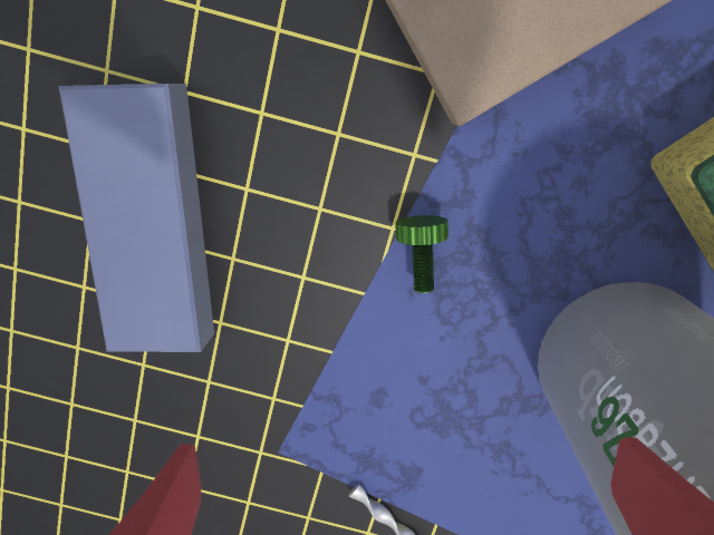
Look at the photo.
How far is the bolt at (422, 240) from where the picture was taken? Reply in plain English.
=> Close to 191 millimetres.
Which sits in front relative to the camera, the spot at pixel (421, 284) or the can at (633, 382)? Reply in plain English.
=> The can at (633, 382) is closer.
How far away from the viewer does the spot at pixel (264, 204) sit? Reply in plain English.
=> 210 millimetres, roughly.
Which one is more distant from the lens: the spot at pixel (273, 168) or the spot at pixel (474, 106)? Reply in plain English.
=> It's the spot at pixel (273, 168).
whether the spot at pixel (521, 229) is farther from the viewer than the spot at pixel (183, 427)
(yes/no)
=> no
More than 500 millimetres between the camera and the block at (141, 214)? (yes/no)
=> no
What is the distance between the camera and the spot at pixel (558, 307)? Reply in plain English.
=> Somewhere near 216 millimetres.
